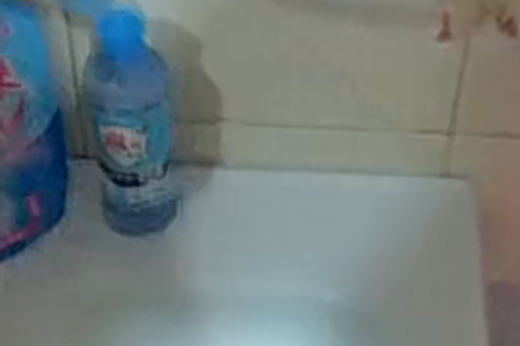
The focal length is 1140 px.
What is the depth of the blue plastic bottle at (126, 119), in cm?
72.9
